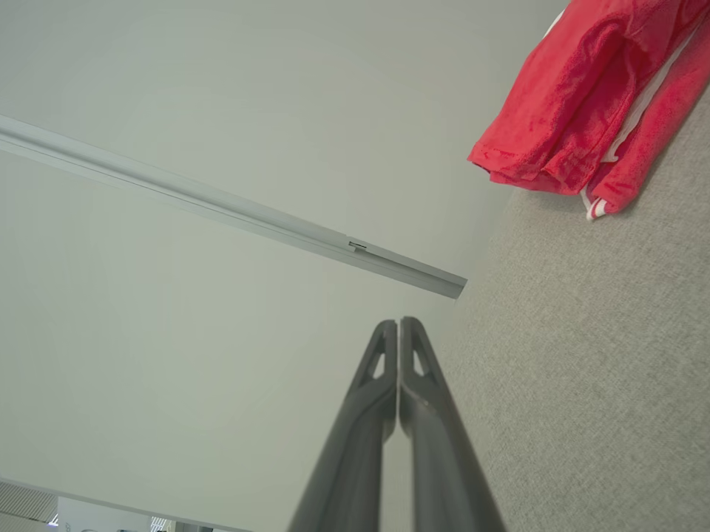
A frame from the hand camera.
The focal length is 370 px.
Prompt: Would the surface at [168, 32] be more than 20in from the camera in this shot?
Response: yes

Prompt: What distance is the surface at [337, 138] from the camera at, in inches? A rough figure will do.
Response: 27in

Prompt: The surface at [252, 429] vs the surface at [527, 490]: how much deeper into the scene is the first, in inches? A rough figure will do.
Response: 29in

